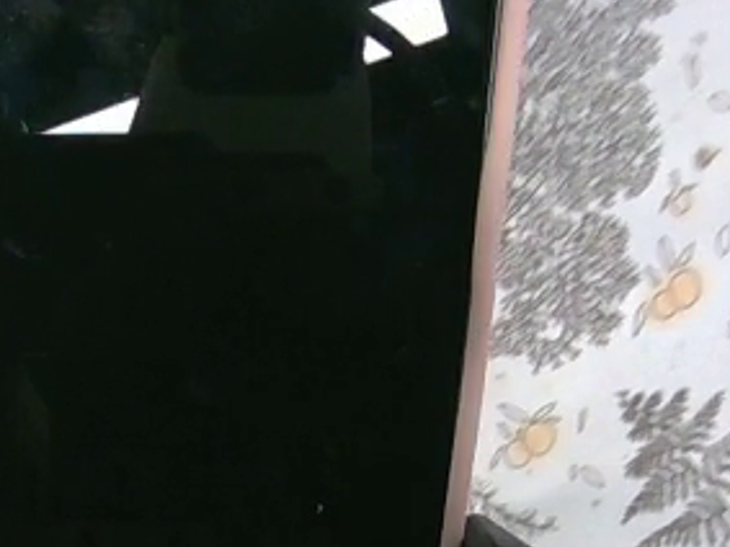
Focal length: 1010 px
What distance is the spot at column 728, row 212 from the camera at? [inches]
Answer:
12.4
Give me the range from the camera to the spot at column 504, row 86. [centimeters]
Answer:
12.1
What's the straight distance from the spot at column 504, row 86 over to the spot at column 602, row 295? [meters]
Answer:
0.194
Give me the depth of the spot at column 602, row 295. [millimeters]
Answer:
305
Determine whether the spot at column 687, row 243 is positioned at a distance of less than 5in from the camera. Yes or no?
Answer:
No.
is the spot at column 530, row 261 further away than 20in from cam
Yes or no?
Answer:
No.
